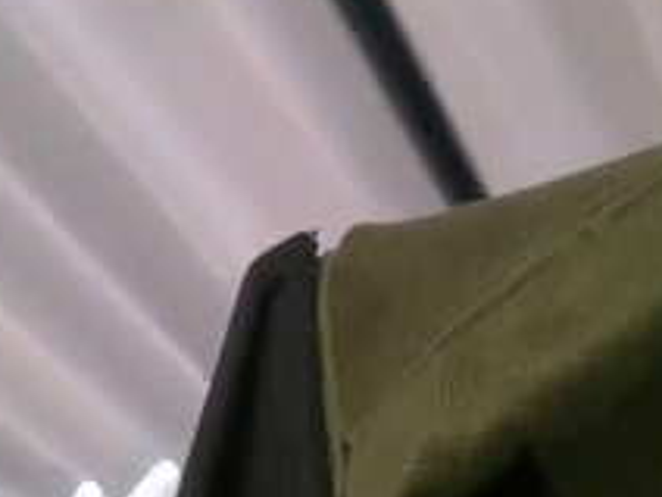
How long would a straight line from the surface at (451, 14) to the surface at (310, 185) be?
[A] 13.6 cm [B] 27.1 cm [C] 19.2 cm
[B] 27.1 cm

Checking: how far is the surface at (310, 185) from my camera right now?
[A] 61.3 cm [B] 120.7 cm
[B] 120.7 cm

Depth order question: does the surface at (213, 67) come after the surface at (182, 398) going away from the camera?
[A] Yes [B] No
[B] No

